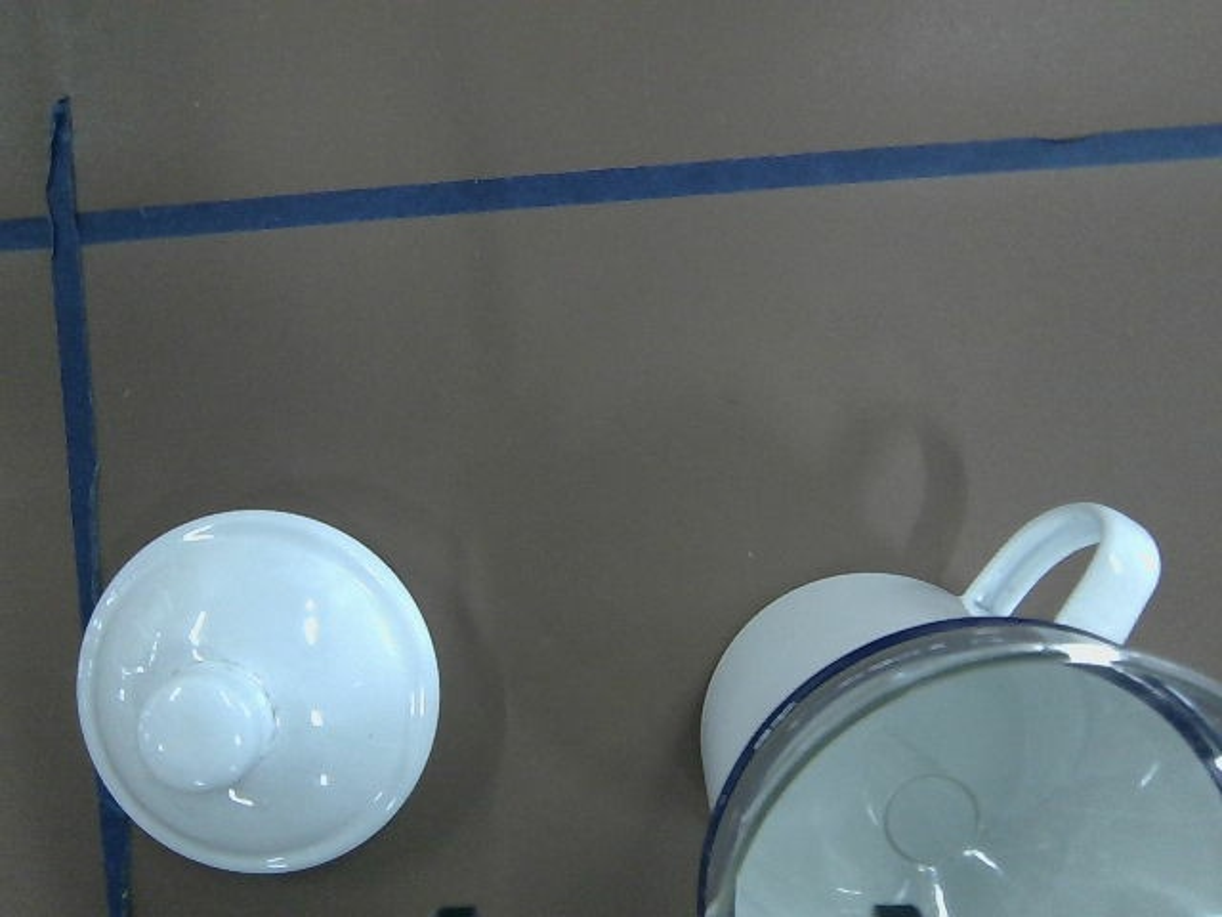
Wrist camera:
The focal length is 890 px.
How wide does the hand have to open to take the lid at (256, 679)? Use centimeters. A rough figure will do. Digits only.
10
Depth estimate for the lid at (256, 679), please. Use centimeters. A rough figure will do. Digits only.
24
